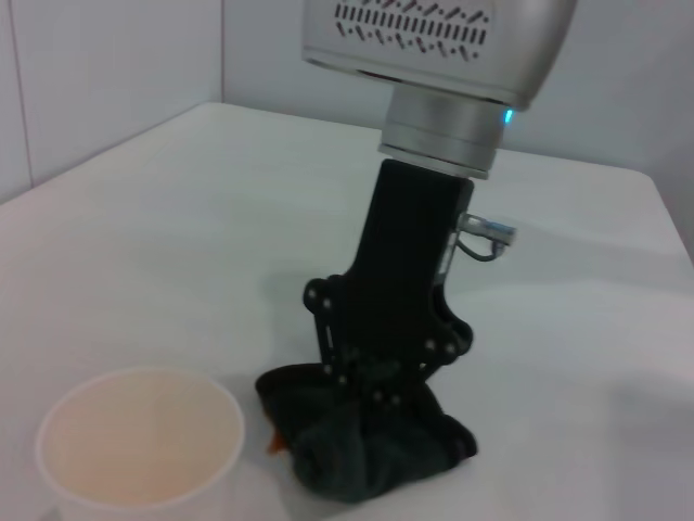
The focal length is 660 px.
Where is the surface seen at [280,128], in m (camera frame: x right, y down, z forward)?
(-0.078, -0.177, 0.866)

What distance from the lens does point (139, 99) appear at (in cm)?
75.7

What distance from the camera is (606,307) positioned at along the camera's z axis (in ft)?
1.741

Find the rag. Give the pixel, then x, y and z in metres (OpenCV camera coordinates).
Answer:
[374, 454], at (0.017, 0.093, 0.321)

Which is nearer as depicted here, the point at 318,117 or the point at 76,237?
the point at 76,237

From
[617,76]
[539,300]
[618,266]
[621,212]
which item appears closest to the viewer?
[539,300]

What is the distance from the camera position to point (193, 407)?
27.1 centimetres

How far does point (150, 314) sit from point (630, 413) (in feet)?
1.048

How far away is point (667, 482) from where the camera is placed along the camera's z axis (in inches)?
14.38

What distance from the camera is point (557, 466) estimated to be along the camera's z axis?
36.7 centimetres

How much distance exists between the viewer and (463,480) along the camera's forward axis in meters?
0.350

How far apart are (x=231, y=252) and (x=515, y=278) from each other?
0.240 meters

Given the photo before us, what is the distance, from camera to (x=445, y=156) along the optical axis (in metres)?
0.294

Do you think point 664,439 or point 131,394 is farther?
point 664,439

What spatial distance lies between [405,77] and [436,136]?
0.111ft

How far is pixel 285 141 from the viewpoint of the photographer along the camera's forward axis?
81.8 cm

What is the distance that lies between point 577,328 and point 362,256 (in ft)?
0.813

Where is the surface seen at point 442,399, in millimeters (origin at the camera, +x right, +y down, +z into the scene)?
(63, 84, 407)
